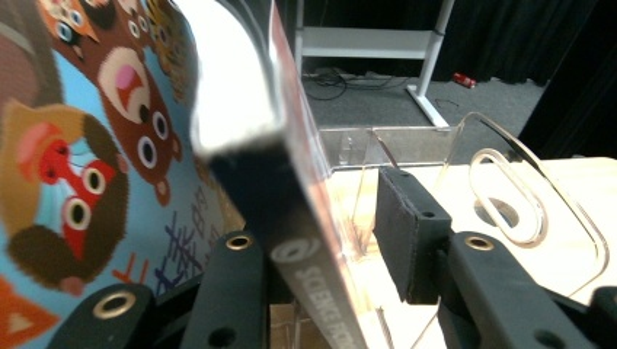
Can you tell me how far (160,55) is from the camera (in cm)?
13.3

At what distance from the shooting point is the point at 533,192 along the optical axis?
0.658 feet

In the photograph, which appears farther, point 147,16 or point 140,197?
point 147,16

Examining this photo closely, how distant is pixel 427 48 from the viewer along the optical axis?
5.692ft

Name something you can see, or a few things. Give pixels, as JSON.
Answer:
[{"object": "book", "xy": [291, 218]}]

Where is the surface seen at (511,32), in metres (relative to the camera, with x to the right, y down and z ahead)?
(1.263, -0.895, 1.959)

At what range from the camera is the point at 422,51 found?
174.5 cm

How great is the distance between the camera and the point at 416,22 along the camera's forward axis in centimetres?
169.9

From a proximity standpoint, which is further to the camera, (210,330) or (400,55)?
(400,55)

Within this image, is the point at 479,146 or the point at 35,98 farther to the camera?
the point at 479,146

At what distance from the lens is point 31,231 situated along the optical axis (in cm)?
6.1

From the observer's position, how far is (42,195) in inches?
2.53

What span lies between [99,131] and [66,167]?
1.7cm

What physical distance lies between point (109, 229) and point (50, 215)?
19mm

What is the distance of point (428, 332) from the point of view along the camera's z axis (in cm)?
26.1

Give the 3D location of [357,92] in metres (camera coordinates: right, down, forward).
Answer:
(0.293, -0.512, 1.939)

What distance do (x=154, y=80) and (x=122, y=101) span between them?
29 mm

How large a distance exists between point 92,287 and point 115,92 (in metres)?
0.057
